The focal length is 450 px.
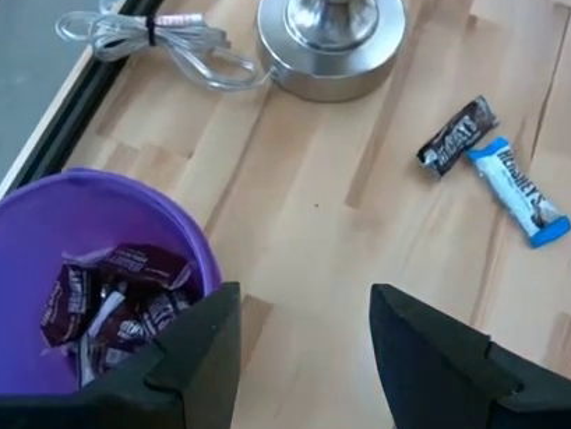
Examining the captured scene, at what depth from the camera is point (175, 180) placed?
0.370 m

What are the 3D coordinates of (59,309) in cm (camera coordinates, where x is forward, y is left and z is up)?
(29.8, 15.4, -6.4)

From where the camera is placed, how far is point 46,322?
295mm

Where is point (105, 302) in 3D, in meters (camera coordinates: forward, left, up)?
(0.297, 0.121, -0.059)

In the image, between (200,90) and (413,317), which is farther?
(200,90)

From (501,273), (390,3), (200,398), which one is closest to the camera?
(200,398)

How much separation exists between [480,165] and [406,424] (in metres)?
0.323

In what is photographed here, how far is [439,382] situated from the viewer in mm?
73

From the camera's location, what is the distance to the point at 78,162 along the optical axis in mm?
373

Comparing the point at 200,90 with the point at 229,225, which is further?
the point at 200,90

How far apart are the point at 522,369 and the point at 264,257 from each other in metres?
0.289

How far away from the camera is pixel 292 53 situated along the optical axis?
1.215 ft

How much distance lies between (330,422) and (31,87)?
1418 mm

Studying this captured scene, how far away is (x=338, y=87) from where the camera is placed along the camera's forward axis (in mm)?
376

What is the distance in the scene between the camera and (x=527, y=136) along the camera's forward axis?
389mm

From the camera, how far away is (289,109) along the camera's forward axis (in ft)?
1.288

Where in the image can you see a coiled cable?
(152, 38)

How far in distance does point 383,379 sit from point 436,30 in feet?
1.316
